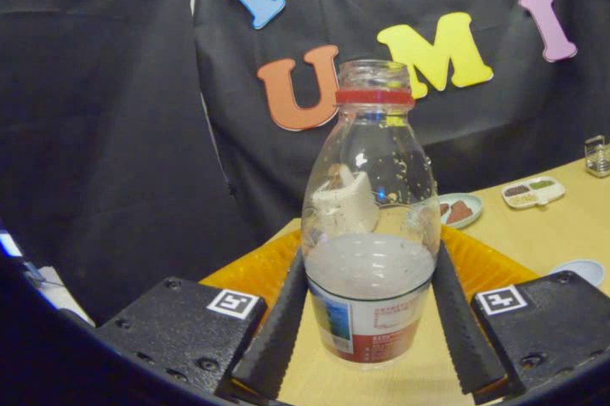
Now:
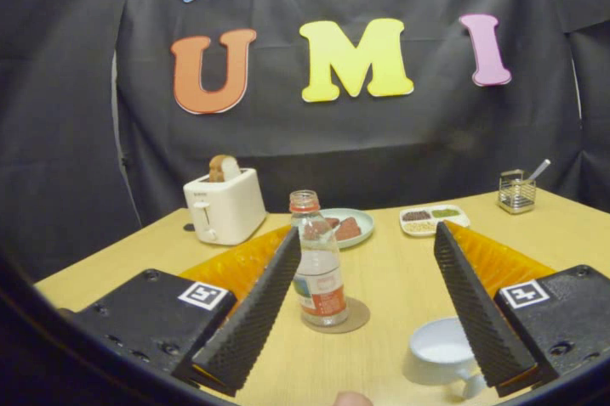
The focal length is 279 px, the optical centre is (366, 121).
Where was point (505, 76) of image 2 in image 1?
[572, 49]
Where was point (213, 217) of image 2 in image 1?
[342, 220]
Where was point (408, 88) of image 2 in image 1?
[488, 75]
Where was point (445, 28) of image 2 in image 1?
[508, 13]
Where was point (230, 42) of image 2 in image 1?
[314, 60]
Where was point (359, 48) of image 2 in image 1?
[436, 45]
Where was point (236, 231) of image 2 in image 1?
[362, 229]
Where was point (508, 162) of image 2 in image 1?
[590, 129]
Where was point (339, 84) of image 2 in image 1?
[426, 81]
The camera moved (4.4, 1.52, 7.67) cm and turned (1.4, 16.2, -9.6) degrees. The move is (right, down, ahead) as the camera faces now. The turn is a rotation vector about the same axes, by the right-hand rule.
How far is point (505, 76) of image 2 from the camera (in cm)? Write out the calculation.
In image 1: (572, 49)
Lens distortion: too large to triangulate
Depth ≈ 89.7 cm
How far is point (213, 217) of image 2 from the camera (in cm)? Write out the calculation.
In image 1: (342, 220)
Lens distortion: too large to triangulate
Depth ≈ 47.2 cm
